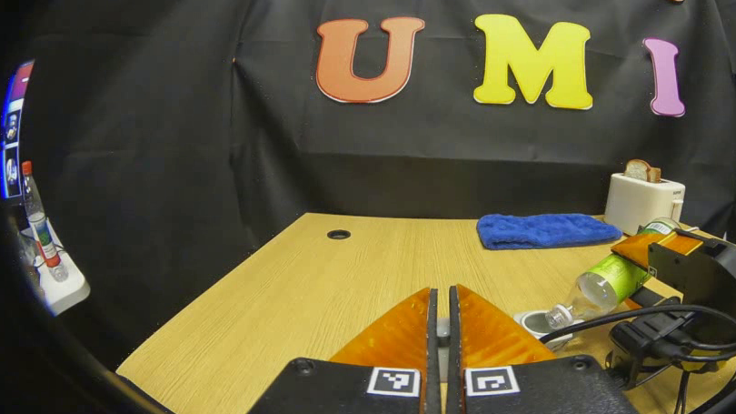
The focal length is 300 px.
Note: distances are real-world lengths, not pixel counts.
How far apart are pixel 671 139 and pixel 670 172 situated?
11.3 centimetres

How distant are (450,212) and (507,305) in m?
0.393

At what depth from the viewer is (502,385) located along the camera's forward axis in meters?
0.060

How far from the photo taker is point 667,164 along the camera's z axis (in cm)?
48.4

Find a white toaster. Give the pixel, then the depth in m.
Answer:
(641, 200), 0.412 m

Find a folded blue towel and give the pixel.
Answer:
(544, 230)

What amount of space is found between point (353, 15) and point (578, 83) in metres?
0.660

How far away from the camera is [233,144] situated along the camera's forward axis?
2.509 feet

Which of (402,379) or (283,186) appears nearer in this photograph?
(402,379)

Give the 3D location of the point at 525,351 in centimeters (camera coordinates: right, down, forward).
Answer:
(5.0, 6.0, 7.9)

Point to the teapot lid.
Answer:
[442,333]

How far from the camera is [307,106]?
72.3 centimetres

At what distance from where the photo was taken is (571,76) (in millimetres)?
534

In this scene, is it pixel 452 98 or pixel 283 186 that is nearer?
pixel 452 98

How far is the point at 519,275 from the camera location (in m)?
0.419

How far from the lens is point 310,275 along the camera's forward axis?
1.521ft

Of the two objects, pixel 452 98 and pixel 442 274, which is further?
pixel 452 98

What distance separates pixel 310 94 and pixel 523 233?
0.650 meters

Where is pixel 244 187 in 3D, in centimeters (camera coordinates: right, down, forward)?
(-37.0, -5.2, 81.1)

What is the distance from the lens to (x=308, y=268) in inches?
19.08
